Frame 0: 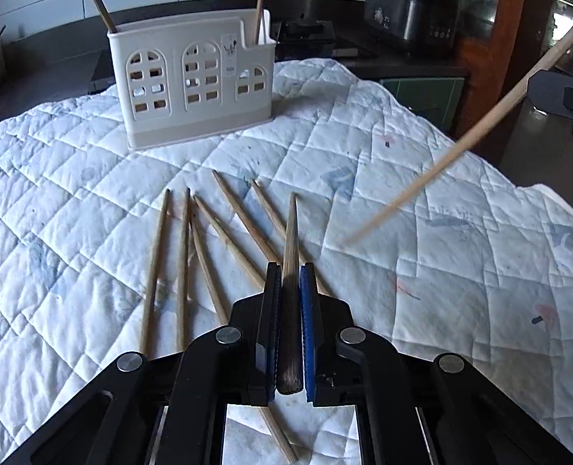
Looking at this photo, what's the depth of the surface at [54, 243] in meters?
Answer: Around 0.237 m
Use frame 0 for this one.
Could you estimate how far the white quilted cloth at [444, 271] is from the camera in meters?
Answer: Around 0.246 m
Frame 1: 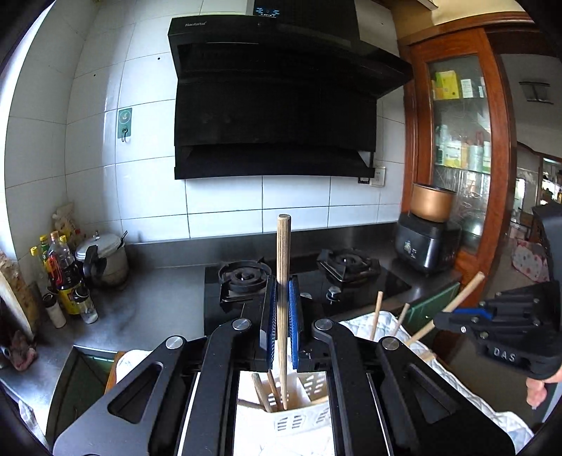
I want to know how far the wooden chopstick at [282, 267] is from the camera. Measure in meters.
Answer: Around 0.115 m
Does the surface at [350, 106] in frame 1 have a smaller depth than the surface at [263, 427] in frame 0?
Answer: No
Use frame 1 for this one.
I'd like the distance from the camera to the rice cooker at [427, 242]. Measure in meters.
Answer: Around 0.760 m
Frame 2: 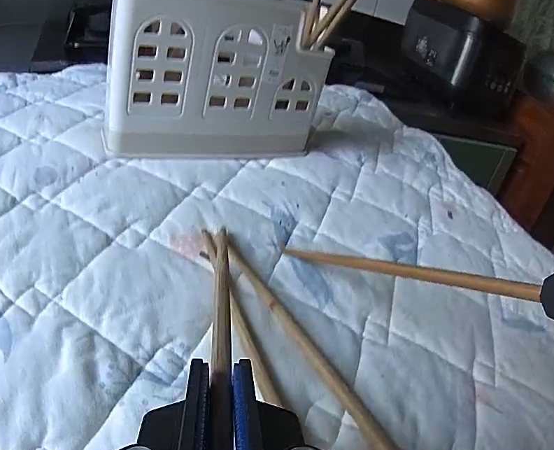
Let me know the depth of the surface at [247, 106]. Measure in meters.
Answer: Around 0.359 m
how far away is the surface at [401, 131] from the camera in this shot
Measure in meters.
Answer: Around 0.568 m
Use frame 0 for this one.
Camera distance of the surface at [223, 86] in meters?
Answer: Around 0.337 m
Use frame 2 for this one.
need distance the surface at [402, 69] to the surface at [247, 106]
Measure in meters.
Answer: Around 0.896 m
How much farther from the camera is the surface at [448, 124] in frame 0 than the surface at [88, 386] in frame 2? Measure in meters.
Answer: 0.819 m
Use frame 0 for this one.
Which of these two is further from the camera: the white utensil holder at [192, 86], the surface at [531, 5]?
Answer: The surface at [531, 5]
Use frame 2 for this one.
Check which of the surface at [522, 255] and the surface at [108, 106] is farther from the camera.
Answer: The surface at [522, 255]
